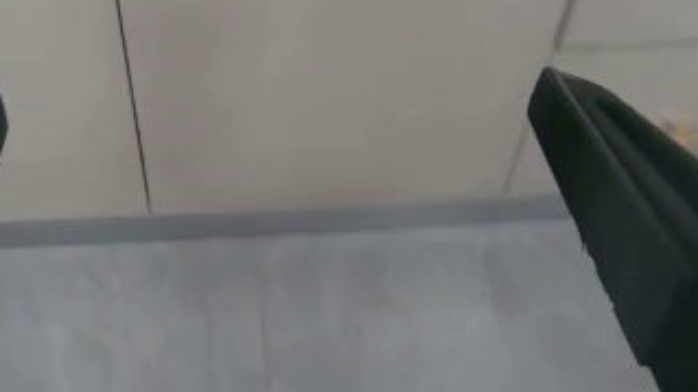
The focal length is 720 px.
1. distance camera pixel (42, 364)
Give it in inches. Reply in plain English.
It's about 29.7 inches away.
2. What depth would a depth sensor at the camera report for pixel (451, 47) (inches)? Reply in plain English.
Roughly 26.6 inches.
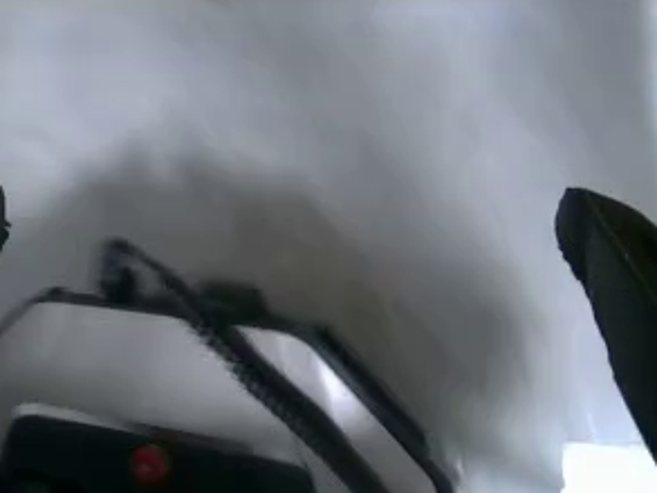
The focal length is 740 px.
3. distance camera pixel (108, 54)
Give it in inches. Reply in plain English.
It's about 32.1 inches away.
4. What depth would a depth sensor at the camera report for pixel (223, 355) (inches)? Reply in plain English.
Roughly 21.5 inches.
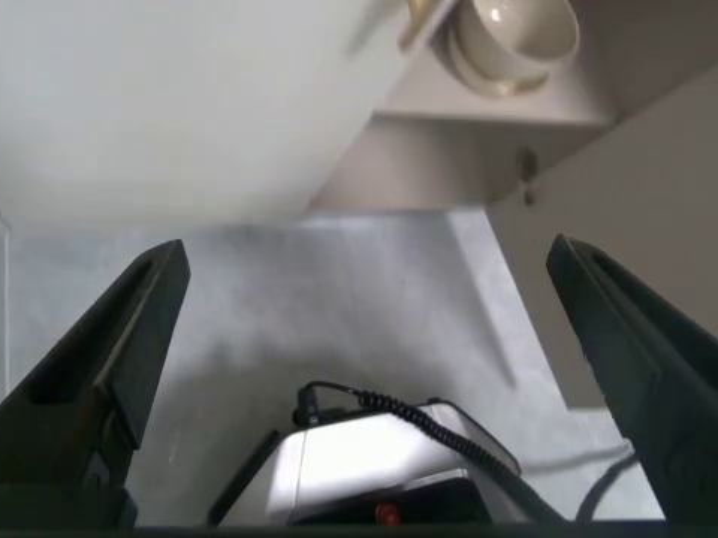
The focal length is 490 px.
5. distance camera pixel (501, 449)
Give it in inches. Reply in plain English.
It's about 26.6 inches away.
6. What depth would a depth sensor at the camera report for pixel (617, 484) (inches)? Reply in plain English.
Roughly 39.8 inches.
